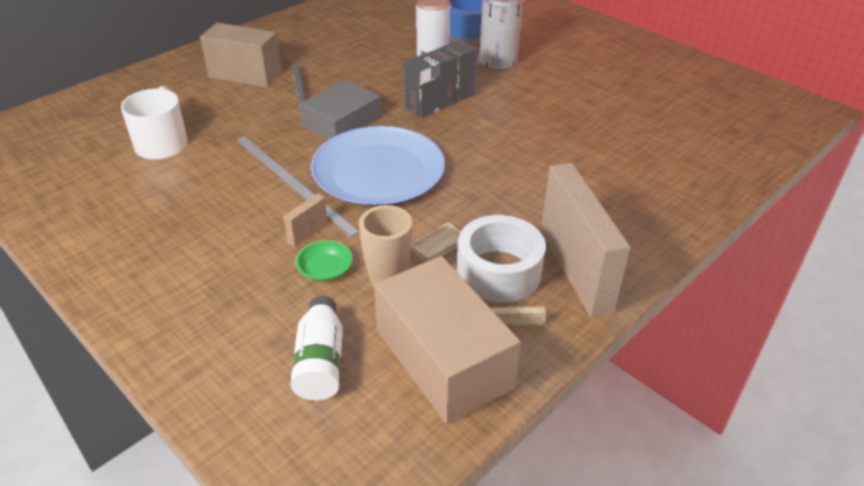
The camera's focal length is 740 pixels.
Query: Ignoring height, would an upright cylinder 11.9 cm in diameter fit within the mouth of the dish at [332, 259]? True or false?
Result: False
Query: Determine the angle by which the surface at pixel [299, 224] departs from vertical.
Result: Approx. 0 deg
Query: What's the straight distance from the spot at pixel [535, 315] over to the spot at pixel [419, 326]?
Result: Approx. 15.8 cm
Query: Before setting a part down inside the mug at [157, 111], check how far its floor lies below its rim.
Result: Approx. 6.8 cm
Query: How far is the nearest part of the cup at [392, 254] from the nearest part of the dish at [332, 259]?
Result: Approx. 2.4 cm
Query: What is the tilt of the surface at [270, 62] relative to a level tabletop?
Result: Approx. 89 deg
